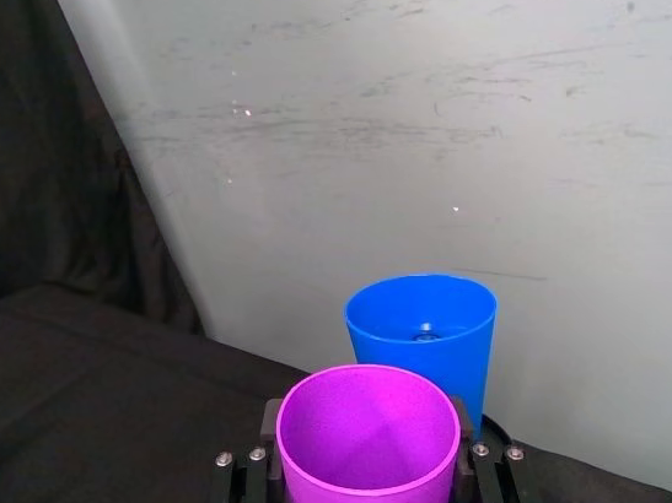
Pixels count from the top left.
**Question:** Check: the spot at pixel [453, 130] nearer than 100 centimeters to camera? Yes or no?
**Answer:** Yes.

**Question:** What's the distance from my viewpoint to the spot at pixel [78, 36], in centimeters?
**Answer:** ~82.4 centimeters.

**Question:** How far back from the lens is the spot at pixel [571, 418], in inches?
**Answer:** ~26.9 inches.

